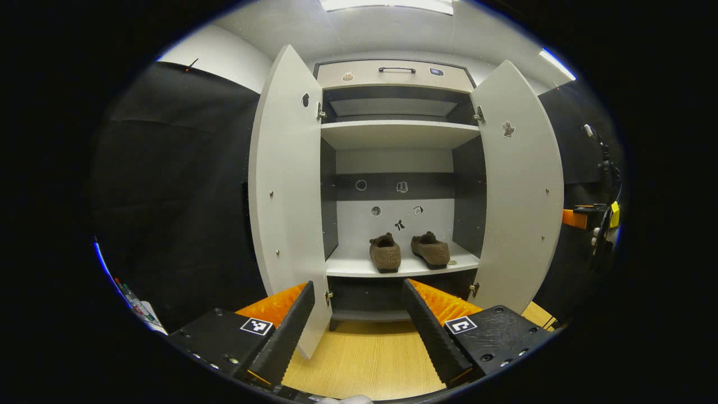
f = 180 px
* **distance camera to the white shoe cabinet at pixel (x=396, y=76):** 40.7 cm.
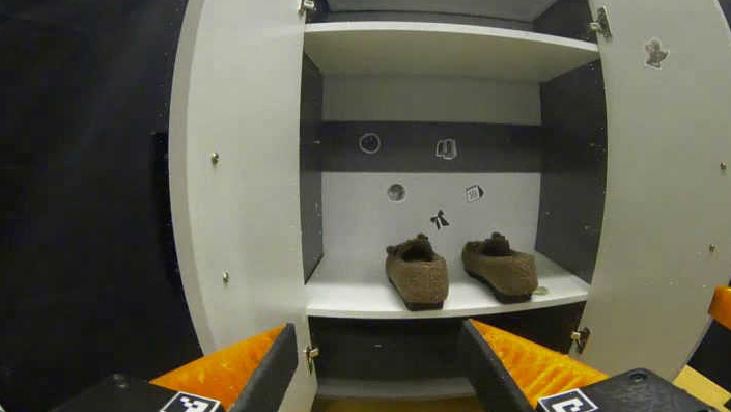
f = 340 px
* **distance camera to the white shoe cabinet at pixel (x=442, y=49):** 47.0 cm.
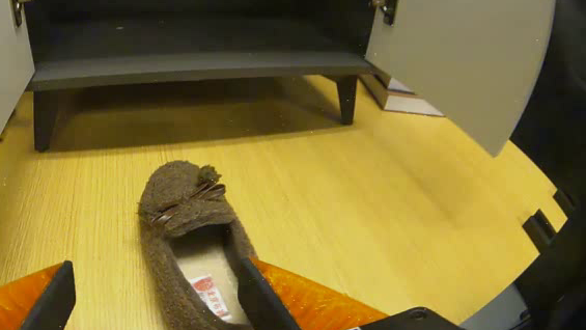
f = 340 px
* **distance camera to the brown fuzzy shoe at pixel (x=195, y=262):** 28.2 cm.
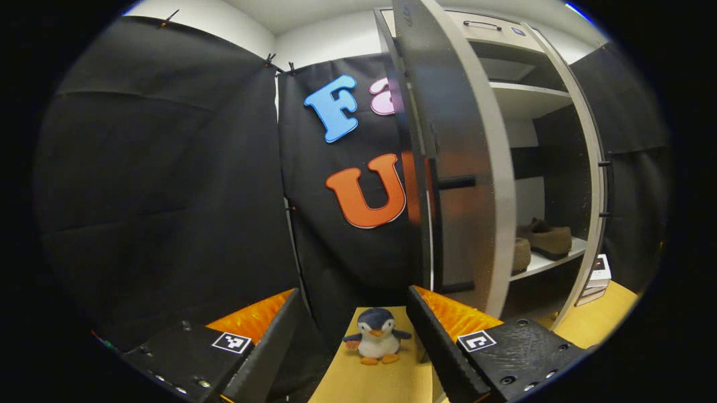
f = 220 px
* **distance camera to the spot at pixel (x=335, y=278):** 103.0 cm.
